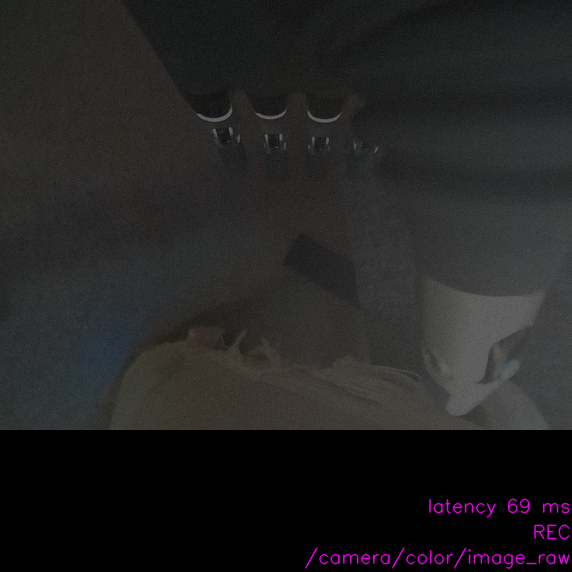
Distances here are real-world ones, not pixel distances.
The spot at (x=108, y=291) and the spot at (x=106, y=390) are 111 mm apart.
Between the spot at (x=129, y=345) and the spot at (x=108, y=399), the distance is 60 mm.
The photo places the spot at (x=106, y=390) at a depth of 327 mm.
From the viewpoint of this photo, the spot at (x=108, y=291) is 339 mm away.
